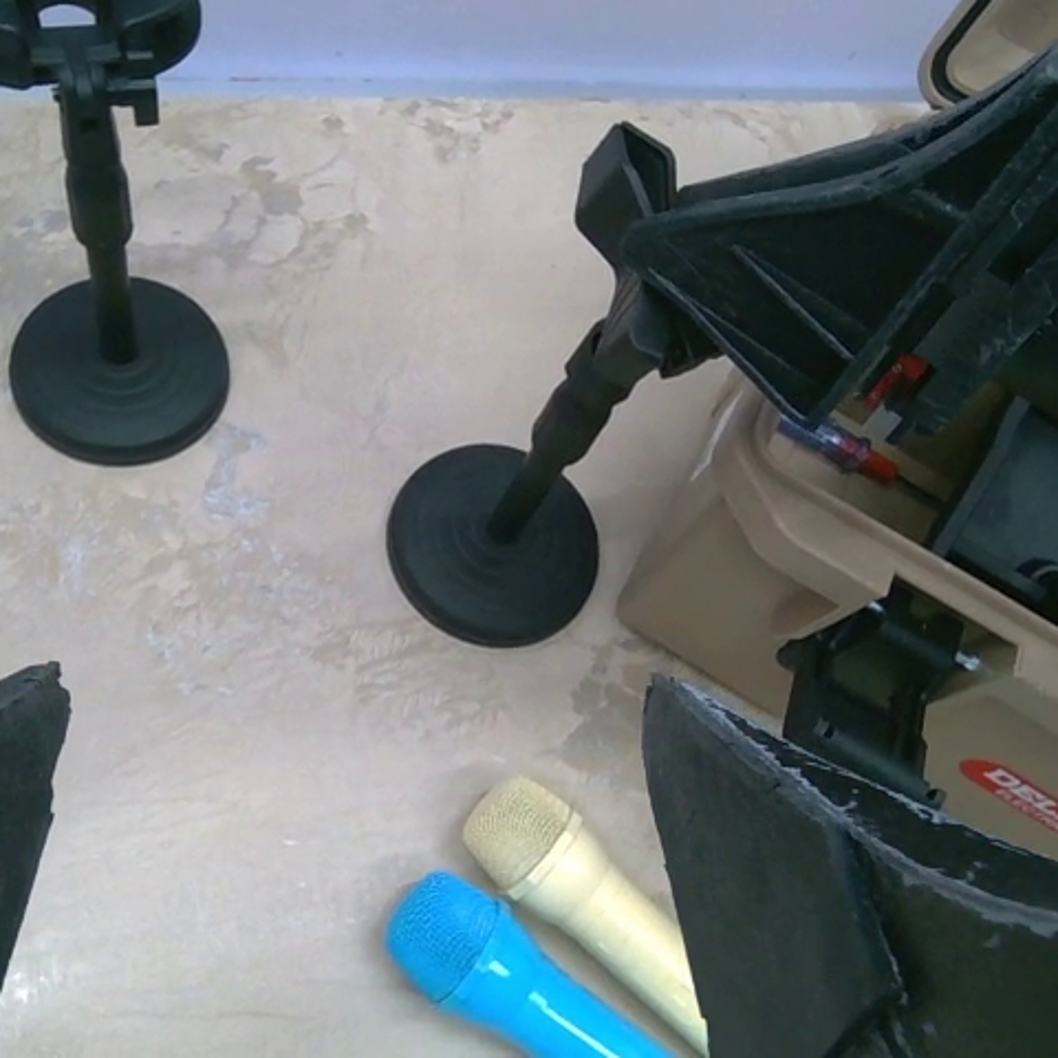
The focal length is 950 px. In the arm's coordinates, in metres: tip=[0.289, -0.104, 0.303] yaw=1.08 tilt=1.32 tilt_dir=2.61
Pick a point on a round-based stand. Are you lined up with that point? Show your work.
Round-based stand: pixel (499, 594)
Spot straight below the gripper: (272, 904)
Error right in the image ≈ 0.101 m
Error up in the image ≈ 0.144 m
Image right, in the arm's axes = (cos(yaw), sin(yaw)) = (cos(1.08), sin(1.08)) = (0.471, 0.882)
Image up, in the arm's axes = (-sin(yaw), cos(yaw)) = (-0.882, 0.471)
Move = error right × image right + error up × image up = 0.101 × (0.471, 0.882) + 0.144 × (-0.882, 0.471) = (-0.079, 0.157) m
Goal = tip + move = (0.289, -0.104) + (-0.079, 0.157) = (0.210, 0.053) m
Distance to move = √((-0.079)² + 0.157²) = 0.176 m
Lined up (within 0.02 m)? 0.176 ≥ 0.02, so no
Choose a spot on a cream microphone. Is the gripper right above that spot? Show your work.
Cream microphone: pixel (552, 869)
Spot straight below the gripper: (272, 904)
Error right in the image ≈ 0.110 m
Error up in the image ≈ 0.010 m
Image right, in the arm's axes = (cos(yaw), sin(yaw)) = (cos(1.08), sin(1.08)) = (0.471, 0.882)
Image up, in the arm's axes = (-sin(yaw), cos(yaw)) = (-0.882, 0.471)
Move = error right × image right + error up × image up = 0.110 × (0.471, 0.882) + 0.010 × (-0.882, 0.471) = (0.043, 0.102) m
Goal = tip + move = (0.289, -0.104) + (0.043, 0.102) = (0.332, -0.002) m
Distance to move = √(0.043² + 0.102²) = 0.111 m
Lined up (within 0.02 m)? 0.111 ≥ 0.02, so no
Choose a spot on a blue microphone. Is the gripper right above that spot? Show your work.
Blue microphone: pixel (459, 946)
Spot straight below the gripper: (272, 904)
Error right in the image ≈ 0.071 m
Error up in the image ≈ -0.019 m
Image right, in the arm's axes = (cos(yaw), sin(yaw)) = (cos(1.08), sin(1.08)) = (0.471, 0.882)
Image up, in the arm's axes = (-sin(yaw), cos(yaw)) = (-0.882, 0.471)
Move = error right × image right + error up × image up = 0.071 × (0.471, 0.882) + (-0.019) × (-0.882, 0.471) = (0.050, 0.054) m
Goal = tip + move = (0.289, -0.104) + (0.050, 0.054) = (0.339, -0.050) m
Distance to move = √(0.050² + 0.054²) = 0.074 m
Lined up (within 0.02 m)? 0.074 ≥ 0.02, so no
